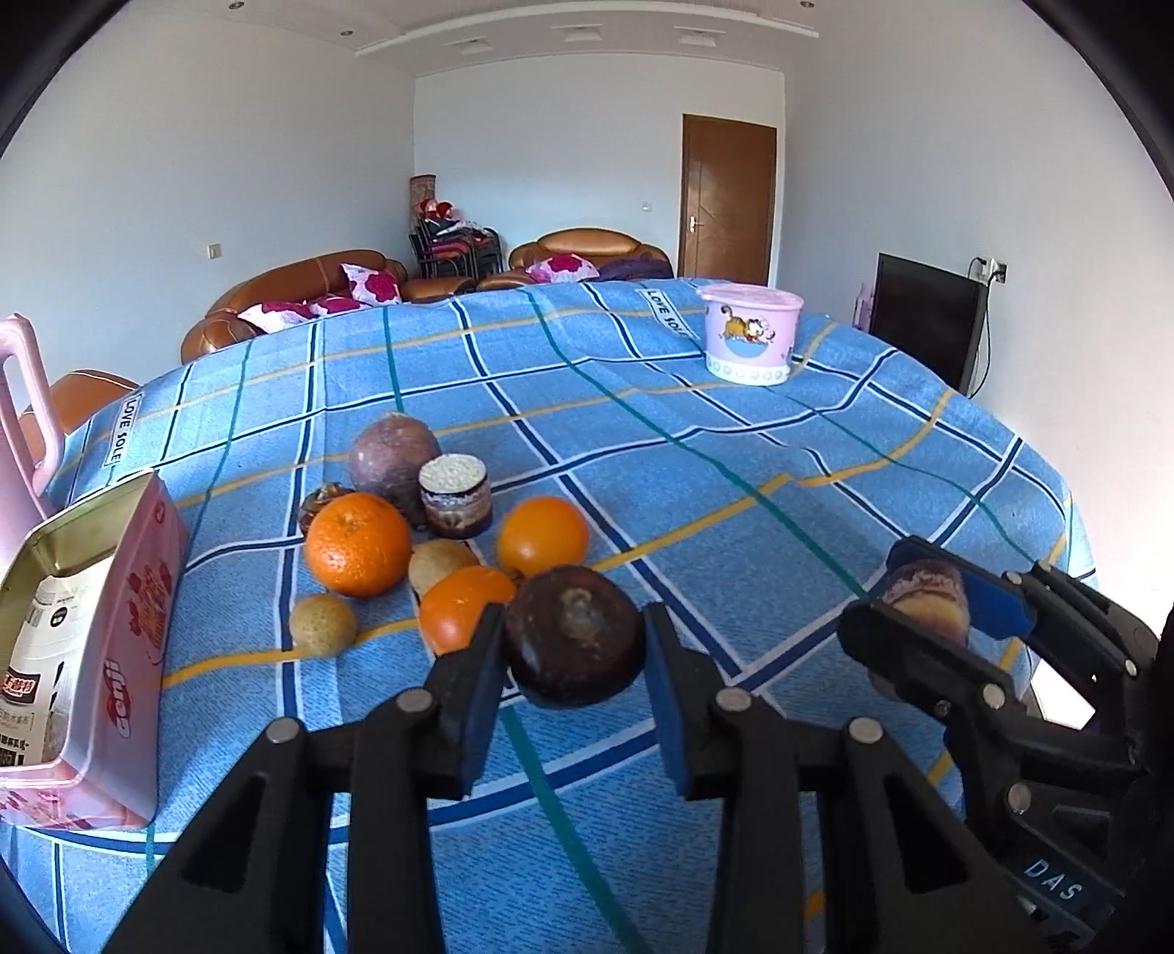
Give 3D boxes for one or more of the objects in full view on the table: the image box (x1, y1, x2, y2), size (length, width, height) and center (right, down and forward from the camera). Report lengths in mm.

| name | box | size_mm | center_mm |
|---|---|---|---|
| small brown longan | [288, 594, 357, 658] | [26, 19, 19] | [-99, 57, 142] |

